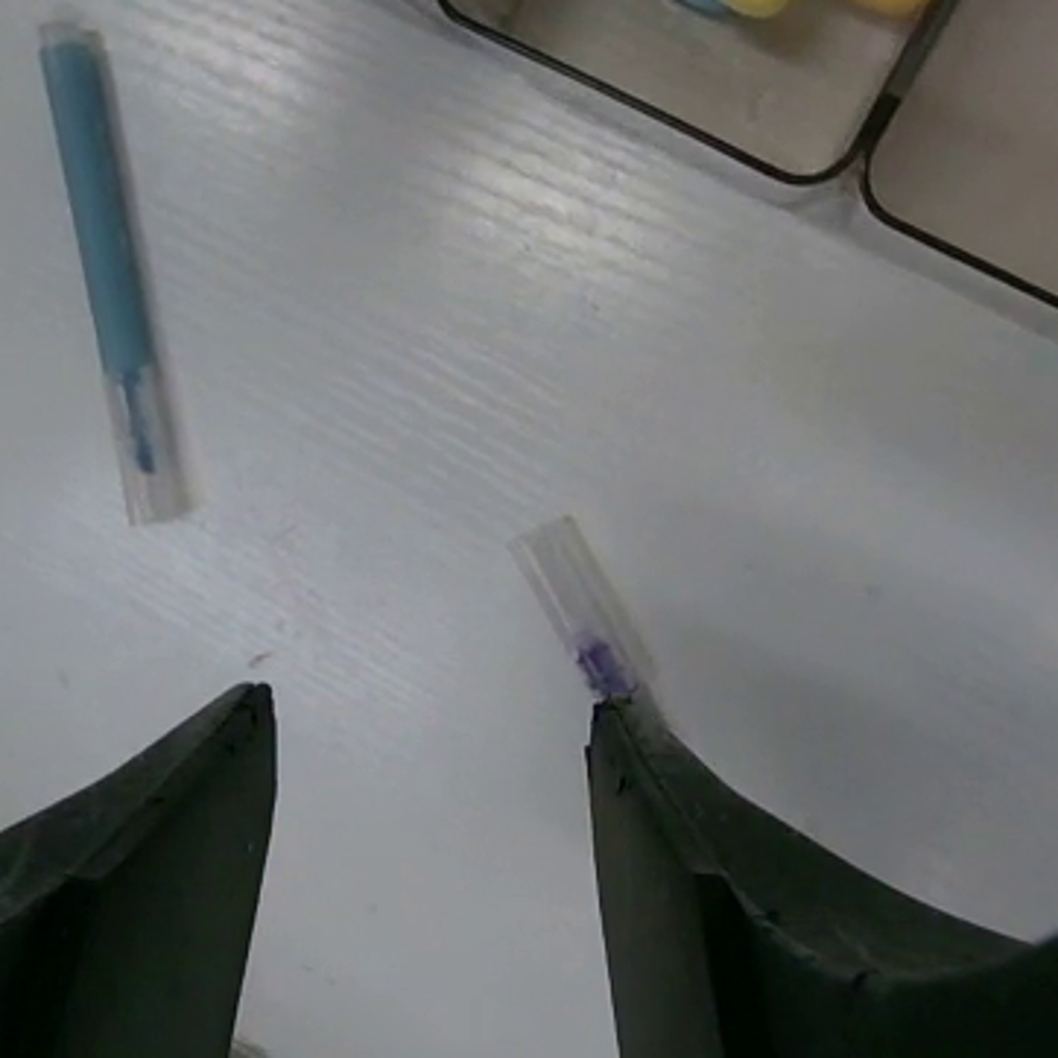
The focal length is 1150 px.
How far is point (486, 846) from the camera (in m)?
0.291
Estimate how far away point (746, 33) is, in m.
0.235
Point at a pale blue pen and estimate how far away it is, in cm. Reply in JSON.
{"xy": [74, 62], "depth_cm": 26.5}
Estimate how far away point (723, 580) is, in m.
0.262
